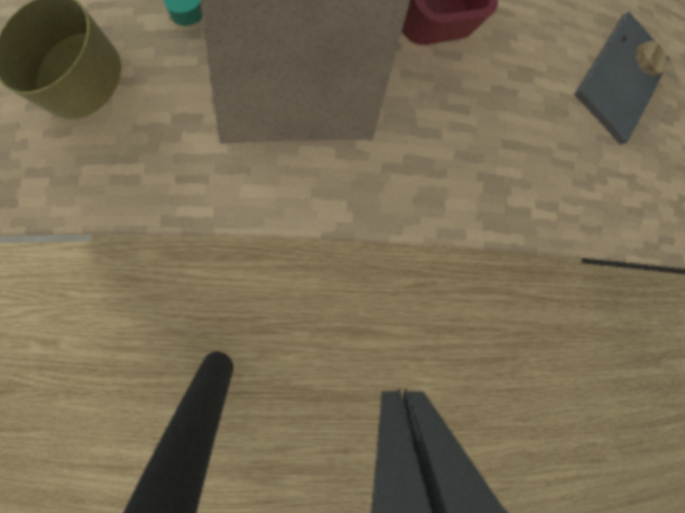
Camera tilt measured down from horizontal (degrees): 81
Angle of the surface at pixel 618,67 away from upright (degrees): 90
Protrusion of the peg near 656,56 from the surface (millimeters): 15
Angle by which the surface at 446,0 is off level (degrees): 0
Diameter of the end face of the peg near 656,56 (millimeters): 35
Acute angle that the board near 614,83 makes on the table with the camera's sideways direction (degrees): 53
